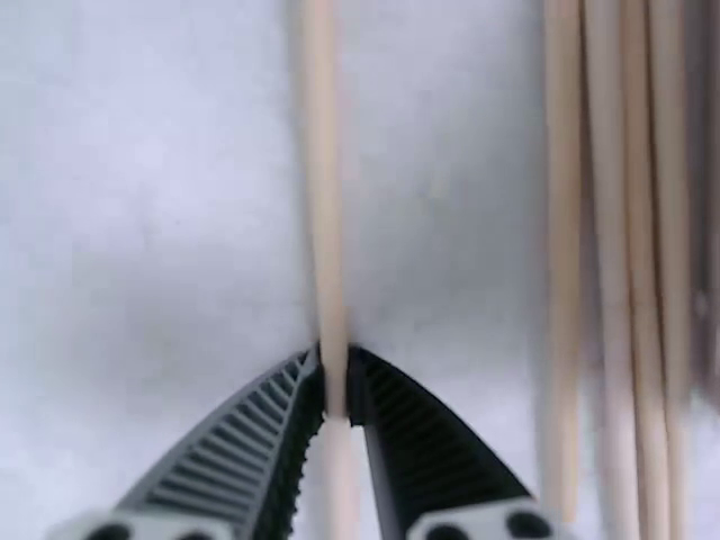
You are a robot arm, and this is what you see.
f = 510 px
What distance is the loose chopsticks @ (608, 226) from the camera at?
That's 10.8 cm.
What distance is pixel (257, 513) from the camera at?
That's 8.0 cm.
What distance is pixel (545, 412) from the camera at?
That's 12.8 cm.
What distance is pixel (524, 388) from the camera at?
That's 12.9 cm.
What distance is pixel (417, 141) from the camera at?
That's 10.7 cm.
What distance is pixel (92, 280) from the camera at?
That's 12.1 cm.
